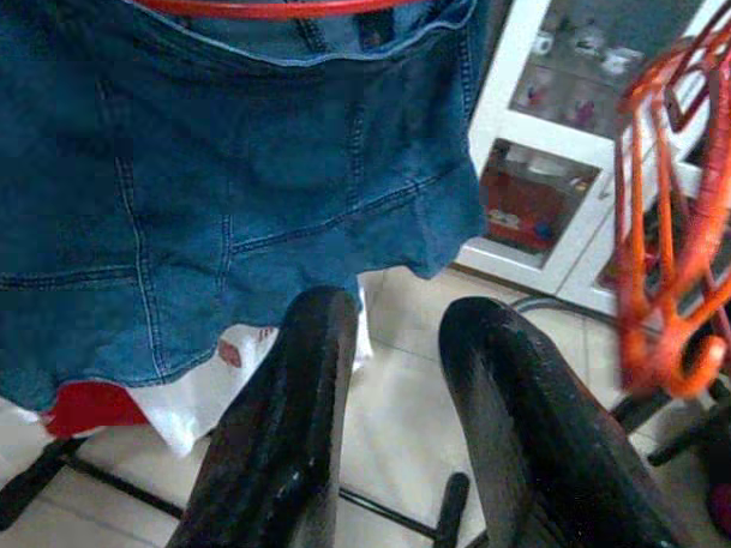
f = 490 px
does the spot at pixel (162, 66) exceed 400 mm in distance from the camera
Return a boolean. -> false
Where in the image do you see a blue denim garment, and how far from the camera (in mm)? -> (221, 200), 362 mm
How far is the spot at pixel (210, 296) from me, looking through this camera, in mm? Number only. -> 400
